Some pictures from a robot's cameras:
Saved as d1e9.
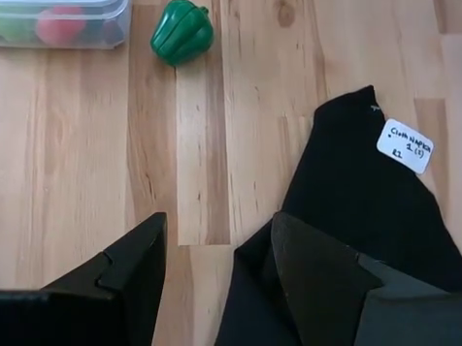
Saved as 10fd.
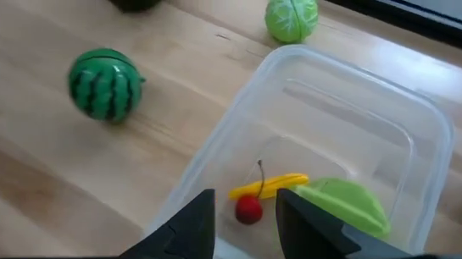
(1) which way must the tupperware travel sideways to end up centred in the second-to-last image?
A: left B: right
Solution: B
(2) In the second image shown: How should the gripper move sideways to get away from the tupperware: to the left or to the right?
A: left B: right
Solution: A
